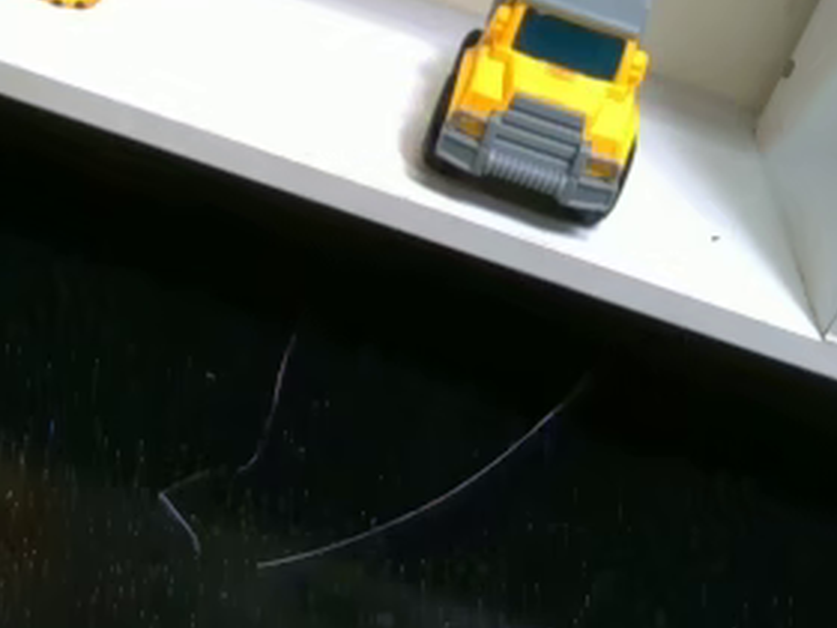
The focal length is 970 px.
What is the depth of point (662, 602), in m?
0.318
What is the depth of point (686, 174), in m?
0.377
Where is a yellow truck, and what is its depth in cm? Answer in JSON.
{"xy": [536, 112], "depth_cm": 28.4}
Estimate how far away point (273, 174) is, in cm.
30.8
